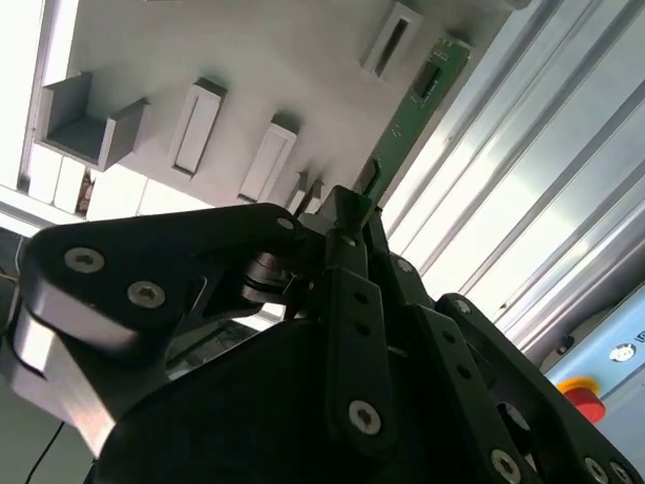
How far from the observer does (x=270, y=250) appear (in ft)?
0.351

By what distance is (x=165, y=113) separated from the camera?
0.802 ft

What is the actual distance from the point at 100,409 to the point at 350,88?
211mm

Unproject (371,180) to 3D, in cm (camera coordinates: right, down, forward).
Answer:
(1.9, -2.4, 16.2)

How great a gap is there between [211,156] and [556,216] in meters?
0.234

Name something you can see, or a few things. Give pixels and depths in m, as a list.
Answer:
- green stick (414,106): 0.151 m

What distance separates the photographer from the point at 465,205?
283 millimetres

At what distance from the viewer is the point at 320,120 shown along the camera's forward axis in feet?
0.801

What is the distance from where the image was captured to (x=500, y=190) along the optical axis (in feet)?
0.904

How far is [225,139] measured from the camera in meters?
0.251

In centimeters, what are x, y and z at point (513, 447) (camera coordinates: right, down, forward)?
(3.3, 3.5, 7.1)

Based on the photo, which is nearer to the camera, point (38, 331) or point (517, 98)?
point (38, 331)

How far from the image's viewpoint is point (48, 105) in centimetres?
21.0

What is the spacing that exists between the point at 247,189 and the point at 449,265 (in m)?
0.157

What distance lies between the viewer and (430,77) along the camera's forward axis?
0.145m

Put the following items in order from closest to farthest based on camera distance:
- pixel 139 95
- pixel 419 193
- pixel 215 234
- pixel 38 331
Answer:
pixel 38 331 → pixel 215 234 → pixel 139 95 → pixel 419 193

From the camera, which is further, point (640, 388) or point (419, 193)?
point (640, 388)

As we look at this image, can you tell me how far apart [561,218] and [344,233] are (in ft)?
0.739
